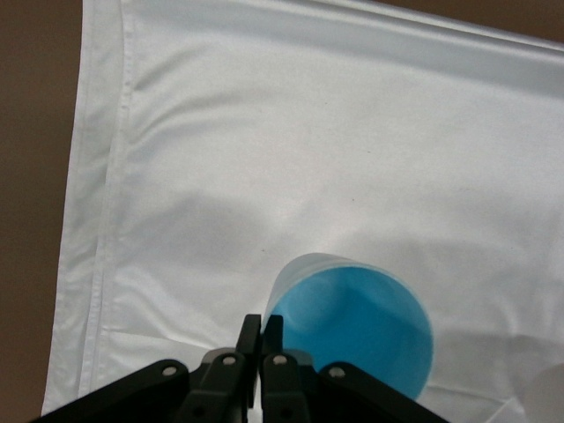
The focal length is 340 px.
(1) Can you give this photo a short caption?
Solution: Gripper at a blue cup on white cloth
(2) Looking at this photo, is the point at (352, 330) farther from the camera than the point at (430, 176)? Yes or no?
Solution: no
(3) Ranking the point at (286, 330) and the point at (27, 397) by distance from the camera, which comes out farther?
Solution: the point at (27, 397)
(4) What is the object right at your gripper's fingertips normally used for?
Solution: Holding drinks
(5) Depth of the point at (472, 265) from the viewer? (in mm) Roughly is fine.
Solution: about 336 mm
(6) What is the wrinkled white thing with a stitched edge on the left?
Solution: A piece of cloth
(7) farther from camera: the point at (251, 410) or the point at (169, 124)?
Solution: the point at (169, 124)
